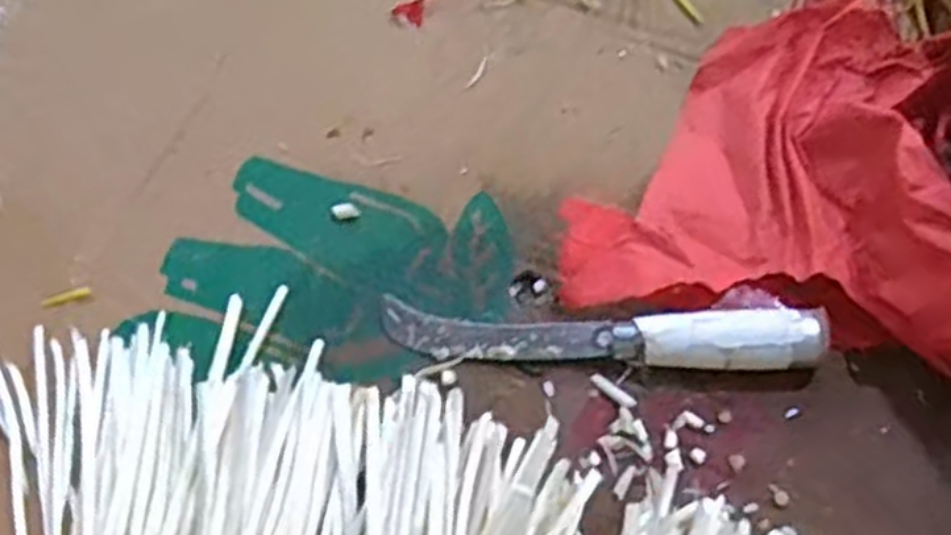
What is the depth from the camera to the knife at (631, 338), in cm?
43.2
